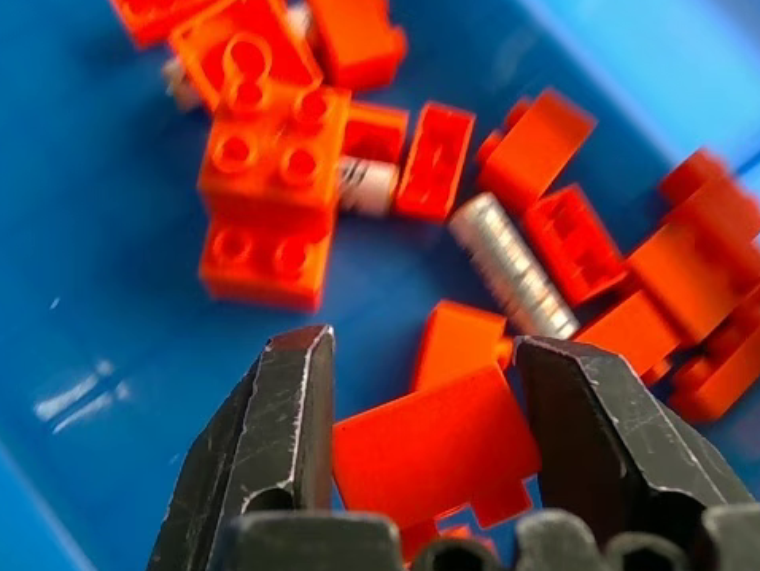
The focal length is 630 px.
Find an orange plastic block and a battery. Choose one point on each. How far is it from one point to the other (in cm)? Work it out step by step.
Orange plastic block: at (522, 163), depth ≈ 18.5 cm
Battery: at (519, 282), depth ≈ 18.0 cm
Gap across the image ≈ 3.6 cm
Depth gap = 18.5 - 18.0 = 0.5 cm
Distance = √(gap across the image² + depth gap²) = √(3.6² + 0.5²) = 3.6 cm
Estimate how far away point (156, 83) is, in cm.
19.2
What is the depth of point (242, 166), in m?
0.14
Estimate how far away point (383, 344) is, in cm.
18.1
